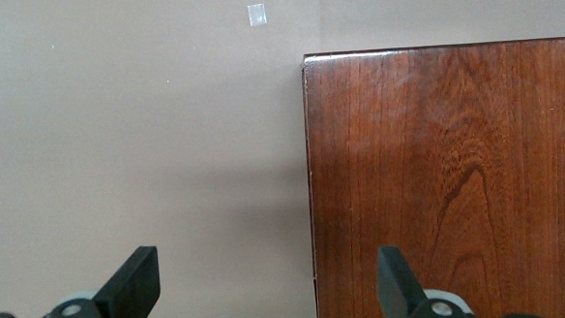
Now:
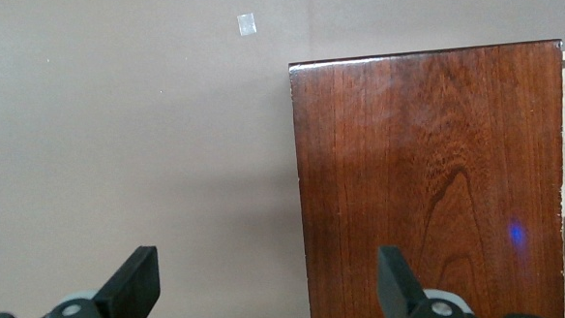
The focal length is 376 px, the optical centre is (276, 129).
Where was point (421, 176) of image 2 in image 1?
[436, 174]
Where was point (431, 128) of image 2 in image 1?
[448, 124]
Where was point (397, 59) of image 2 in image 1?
[415, 53]
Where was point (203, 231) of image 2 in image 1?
[207, 224]
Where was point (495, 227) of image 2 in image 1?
[510, 227]
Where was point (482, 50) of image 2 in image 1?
[503, 46]
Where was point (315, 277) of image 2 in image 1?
[325, 274]
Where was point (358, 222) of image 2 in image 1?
[370, 218]
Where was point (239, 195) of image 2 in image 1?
[245, 188]
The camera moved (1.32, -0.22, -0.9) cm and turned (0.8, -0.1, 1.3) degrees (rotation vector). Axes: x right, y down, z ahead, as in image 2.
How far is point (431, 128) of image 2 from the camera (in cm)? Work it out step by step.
Same point in image 1: (448, 124)
Lens distortion: small
With the camera's turn undone = (448, 124) rotated by (-0.8, 0.1, -1.3) degrees = (449, 125)
Shift in x = 449 - 431 = 18 px
Pixels from centre = 449 - 276 = 173 px
Depth = (focal length * move right - pixels from centre * move ahead) / shift = (376 * 1.32 - 173 * (-0.9)) / 18 = (496.32 - (-155.7)) / 18 = 652.02 / 18 = 36.2 cm
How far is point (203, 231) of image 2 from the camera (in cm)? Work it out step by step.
Same point in image 1: (207, 224)
Lens distortion: small
With the camera's turn undone = (207, 224) rotated by (-0.8, 0.1, -1.3) degrees = (210, 231)
Shift in x = 210 - 203 = 7 px, too small to triangulate
Depth by eye ≈ 59.7 cm
